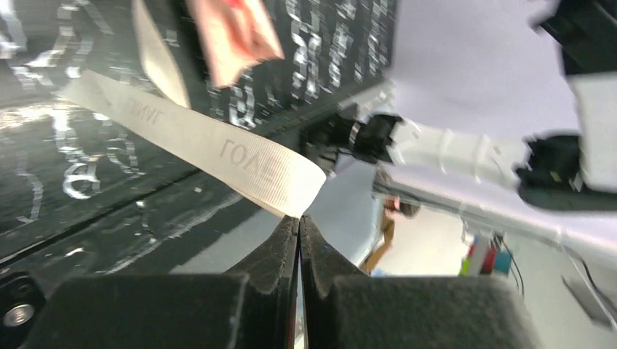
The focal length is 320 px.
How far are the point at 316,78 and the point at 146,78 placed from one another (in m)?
0.311

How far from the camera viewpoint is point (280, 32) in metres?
0.455

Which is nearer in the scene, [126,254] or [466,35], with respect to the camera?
[126,254]

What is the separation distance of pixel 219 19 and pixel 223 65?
48 millimetres

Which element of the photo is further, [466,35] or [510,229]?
[510,229]

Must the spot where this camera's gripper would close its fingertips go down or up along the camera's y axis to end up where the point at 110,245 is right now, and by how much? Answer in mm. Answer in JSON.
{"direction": "down", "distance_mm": 57}

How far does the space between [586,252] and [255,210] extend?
73.3 cm

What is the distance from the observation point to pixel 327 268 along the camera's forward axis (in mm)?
78

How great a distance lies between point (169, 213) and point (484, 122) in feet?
2.302

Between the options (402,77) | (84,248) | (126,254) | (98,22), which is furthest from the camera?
(402,77)

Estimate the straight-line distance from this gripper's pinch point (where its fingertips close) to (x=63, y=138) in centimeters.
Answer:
25.4

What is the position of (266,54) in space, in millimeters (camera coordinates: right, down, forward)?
(-42, -142, 362)

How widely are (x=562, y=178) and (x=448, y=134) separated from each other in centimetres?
15.6

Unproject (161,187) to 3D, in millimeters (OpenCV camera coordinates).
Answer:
(-169, 12, 375)

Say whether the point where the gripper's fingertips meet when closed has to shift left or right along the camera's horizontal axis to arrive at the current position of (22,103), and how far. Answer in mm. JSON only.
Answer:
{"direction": "left", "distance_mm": 223}

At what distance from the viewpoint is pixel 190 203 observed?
41.5cm

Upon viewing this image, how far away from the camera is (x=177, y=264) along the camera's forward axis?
1.387 ft

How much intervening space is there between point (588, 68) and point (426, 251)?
2536 mm

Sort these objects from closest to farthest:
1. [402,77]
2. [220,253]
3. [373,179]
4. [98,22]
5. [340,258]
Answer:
[340,258] < [98,22] < [220,253] < [402,77] < [373,179]

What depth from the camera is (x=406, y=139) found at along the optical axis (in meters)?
0.516

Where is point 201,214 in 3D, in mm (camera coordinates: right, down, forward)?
(-140, 52, 437)

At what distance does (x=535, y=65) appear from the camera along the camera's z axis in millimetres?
618

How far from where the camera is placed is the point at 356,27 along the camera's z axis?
24.20 inches

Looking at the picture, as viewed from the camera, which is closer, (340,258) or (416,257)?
(340,258)

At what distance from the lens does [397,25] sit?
75.1cm

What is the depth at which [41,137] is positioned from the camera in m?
0.266

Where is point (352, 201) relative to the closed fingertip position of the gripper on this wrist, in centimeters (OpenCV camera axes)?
(13.6, 4.5, 69.7)
